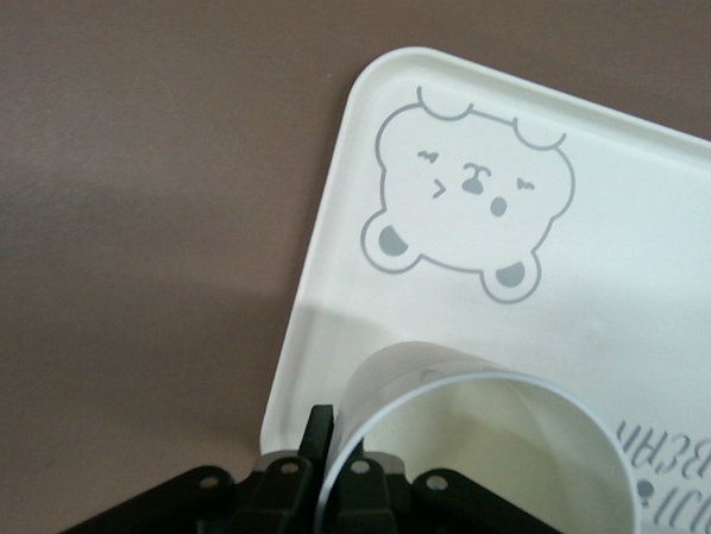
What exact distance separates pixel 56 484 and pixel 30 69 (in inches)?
7.64

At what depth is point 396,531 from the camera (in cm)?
8.9

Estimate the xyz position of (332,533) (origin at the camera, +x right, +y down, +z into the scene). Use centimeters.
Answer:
(-0.5, 6.1, 10.4)

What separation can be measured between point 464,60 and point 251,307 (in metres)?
0.160

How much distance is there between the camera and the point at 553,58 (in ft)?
0.752

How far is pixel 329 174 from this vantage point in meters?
0.209

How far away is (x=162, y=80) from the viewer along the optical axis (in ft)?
0.705

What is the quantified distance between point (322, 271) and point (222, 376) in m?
0.071

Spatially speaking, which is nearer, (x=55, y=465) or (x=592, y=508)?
(x=592, y=508)

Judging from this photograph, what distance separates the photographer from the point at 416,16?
22.3cm

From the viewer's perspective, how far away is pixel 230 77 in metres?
0.217

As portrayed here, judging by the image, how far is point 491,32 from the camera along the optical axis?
8.91 inches

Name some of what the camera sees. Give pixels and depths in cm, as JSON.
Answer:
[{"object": "tray", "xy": [646, 259], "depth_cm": 23.7}, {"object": "cup", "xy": [492, 459], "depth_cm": 18.6}]

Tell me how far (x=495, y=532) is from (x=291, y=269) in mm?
154

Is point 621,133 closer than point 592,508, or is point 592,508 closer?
point 592,508

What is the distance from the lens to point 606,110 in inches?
8.71

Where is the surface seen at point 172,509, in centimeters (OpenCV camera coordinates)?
(-4.1, 5.4, 10.2)
